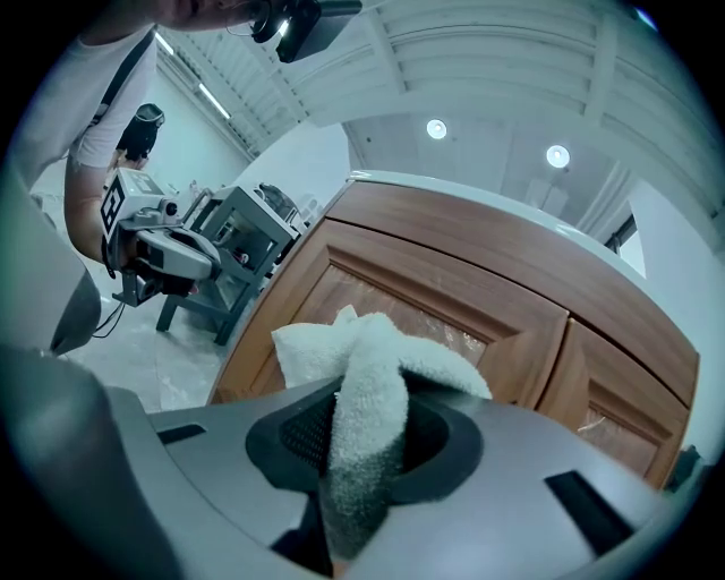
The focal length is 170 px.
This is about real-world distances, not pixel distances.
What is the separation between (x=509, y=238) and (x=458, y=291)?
0.078 metres

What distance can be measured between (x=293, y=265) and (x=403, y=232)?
144 mm

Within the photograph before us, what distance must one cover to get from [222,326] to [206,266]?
103.2cm

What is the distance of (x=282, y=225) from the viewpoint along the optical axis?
35.46 inches

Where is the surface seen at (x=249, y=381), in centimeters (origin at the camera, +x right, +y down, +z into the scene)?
(-14.6, 11.6, 17.6)

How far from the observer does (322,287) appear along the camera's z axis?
7.68 inches

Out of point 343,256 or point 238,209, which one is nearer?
point 343,256

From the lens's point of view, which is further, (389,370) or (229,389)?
(229,389)

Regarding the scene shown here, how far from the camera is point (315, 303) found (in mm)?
190

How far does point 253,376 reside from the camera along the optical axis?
0.177m

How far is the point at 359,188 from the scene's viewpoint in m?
0.229

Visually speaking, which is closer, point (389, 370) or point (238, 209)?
point (389, 370)

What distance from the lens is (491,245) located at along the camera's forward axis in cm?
13.6

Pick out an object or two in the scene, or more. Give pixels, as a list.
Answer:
- cloth [363,374]

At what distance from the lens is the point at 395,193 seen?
0.201 m

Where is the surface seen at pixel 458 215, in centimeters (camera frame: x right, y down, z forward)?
(9.7, -7.7, 15.9)

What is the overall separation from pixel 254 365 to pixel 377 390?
0.601 feet

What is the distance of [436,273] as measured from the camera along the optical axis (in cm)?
14.6
